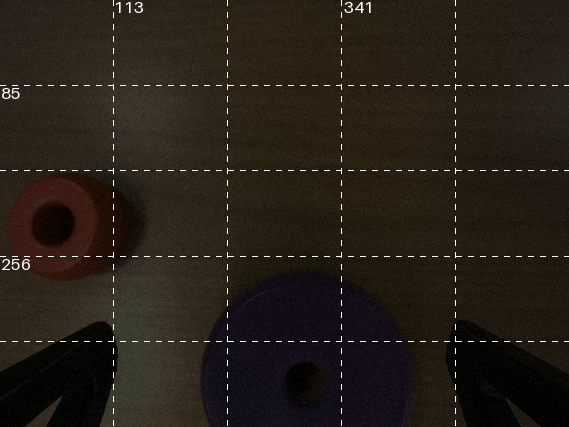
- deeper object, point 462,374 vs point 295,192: Point 295,192.
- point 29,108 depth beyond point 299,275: 3cm.
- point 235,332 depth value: 12cm.
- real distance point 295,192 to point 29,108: 13cm.
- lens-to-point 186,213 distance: 15cm.
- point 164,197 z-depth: 15cm.
